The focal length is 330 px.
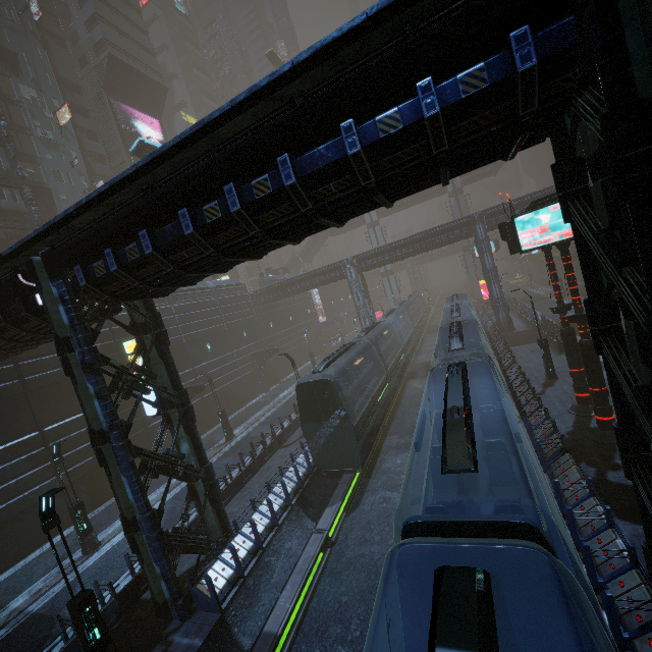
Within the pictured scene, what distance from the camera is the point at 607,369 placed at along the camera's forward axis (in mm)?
7234

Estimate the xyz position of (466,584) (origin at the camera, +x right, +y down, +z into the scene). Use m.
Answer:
(1.50, 2.77, 3.49)

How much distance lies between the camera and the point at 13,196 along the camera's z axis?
104ft

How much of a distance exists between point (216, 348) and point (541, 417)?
28246mm

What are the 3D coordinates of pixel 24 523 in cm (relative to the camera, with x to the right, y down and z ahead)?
(-1619, 1060, 1753)

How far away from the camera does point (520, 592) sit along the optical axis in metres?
4.16

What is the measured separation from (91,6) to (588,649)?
6458 centimetres

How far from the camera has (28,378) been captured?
62.2 ft

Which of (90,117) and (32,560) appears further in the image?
(90,117)

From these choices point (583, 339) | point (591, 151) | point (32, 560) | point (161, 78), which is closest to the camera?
point (591, 151)

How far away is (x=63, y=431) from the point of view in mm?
19891

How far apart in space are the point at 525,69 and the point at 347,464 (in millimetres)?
15381

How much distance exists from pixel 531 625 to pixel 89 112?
6082cm

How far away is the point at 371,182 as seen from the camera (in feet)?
20.3

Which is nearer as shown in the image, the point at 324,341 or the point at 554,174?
the point at 554,174

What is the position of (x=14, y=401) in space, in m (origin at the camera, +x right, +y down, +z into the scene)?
(-17.51, 4.27, 18.34)

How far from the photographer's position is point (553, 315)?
33562 mm

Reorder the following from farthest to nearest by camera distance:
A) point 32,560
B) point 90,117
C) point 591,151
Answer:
point 90,117
point 32,560
point 591,151

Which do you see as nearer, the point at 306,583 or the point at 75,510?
the point at 306,583

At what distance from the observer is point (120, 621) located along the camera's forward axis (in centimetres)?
1101

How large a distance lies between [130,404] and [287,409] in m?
12.2

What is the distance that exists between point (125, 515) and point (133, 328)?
20.5ft

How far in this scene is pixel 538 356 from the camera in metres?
23.6
